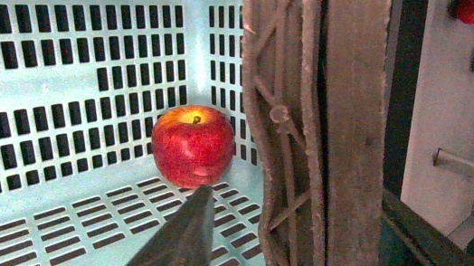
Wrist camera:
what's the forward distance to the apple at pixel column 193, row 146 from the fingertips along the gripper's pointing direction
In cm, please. 19.5
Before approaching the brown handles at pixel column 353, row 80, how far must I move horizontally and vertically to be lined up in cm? 1.0 to the right and 4.1 up
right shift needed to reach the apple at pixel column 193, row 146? no
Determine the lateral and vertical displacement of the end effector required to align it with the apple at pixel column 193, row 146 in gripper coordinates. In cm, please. 6.8 to the left and 11.6 down
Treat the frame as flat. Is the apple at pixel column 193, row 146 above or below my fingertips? above
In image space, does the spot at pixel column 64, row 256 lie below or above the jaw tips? below
